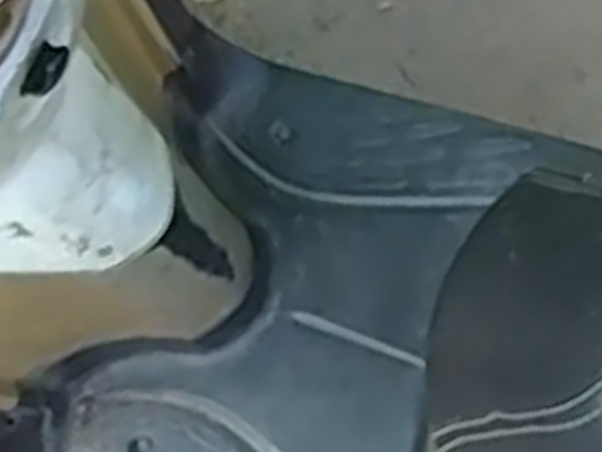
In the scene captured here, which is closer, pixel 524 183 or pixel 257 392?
pixel 524 183

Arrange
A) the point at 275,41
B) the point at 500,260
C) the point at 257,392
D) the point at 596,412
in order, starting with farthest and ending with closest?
the point at 275,41 > the point at 257,392 > the point at 500,260 > the point at 596,412

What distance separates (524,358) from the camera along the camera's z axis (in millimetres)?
538

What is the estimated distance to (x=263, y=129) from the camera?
1013mm

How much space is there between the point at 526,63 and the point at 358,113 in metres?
0.331

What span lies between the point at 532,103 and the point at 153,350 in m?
0.514

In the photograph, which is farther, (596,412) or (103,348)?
(103,348)

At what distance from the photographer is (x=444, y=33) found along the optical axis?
4.184 feet

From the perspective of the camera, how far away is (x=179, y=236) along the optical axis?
0.834 m

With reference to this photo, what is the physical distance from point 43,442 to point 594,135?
2.138ft

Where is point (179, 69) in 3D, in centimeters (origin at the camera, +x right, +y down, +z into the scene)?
(-9.8, -12.6, 98.2)

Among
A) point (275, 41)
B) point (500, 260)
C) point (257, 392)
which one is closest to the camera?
point (500, 260)

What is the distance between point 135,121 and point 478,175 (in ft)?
1.050

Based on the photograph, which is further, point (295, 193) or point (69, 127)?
point (295, 193)

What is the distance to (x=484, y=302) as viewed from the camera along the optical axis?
576 mm

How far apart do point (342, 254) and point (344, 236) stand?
1.5 cm

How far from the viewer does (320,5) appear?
1.292 meters

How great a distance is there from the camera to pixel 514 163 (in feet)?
3.138

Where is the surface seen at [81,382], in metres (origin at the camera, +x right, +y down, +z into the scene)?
(-0.174, 0.124, 0.977)

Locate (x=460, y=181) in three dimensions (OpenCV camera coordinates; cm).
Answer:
(12.7, -3.5, 96.3)

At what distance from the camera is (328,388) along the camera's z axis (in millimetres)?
946

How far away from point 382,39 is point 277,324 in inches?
16.88

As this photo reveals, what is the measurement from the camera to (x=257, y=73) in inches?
40.56
